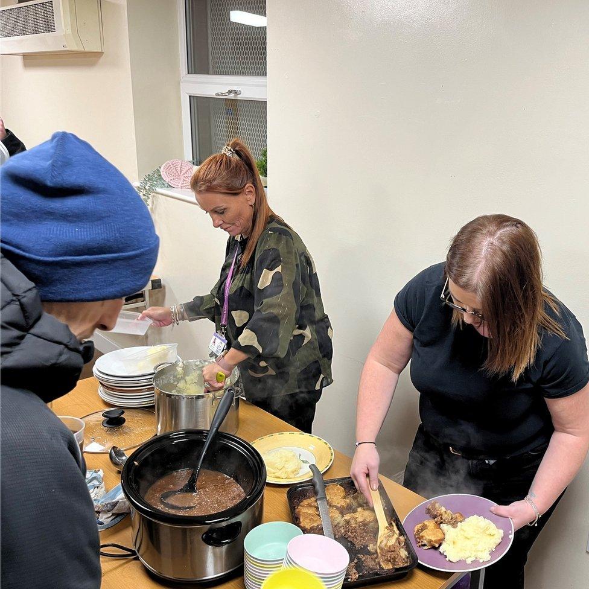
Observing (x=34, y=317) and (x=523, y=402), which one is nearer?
(x=34, y=317)

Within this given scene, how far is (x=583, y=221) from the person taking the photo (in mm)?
1674

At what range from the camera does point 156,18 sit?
3527 mm

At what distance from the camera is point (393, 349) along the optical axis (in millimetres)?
1689

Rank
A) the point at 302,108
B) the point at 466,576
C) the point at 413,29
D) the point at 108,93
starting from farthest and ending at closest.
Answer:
the point at 108,93
the point at 302,108
the point at 413,29
the point at 466,576

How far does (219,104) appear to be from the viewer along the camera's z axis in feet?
11.5

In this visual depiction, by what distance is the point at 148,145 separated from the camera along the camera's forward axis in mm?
3709

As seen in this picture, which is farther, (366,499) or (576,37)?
(576,37)

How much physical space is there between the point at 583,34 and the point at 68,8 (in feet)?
10.5

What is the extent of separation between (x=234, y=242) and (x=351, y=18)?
1030 mm

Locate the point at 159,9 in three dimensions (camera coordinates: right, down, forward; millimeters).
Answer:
(-878, -1844, 3525)

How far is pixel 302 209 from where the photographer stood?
2629 millimetres

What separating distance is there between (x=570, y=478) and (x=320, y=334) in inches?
36.8

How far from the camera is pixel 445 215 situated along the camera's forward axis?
6.66ft

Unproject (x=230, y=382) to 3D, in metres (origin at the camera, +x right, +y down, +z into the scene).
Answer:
(-0.20, 0.28, 1.71)

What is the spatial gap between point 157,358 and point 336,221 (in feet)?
3.35

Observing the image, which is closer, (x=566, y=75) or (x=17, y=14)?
(x=566, y=75)

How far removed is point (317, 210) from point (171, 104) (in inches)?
69.9

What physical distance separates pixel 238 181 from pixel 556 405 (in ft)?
3.96

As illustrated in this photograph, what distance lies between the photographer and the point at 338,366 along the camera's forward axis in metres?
2.65

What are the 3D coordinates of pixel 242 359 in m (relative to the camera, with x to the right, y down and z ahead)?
(-0.17, 0.21, 1.75)

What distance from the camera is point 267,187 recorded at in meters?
2.86

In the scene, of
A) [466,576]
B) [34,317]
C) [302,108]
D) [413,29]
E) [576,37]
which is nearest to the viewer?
[34,317]
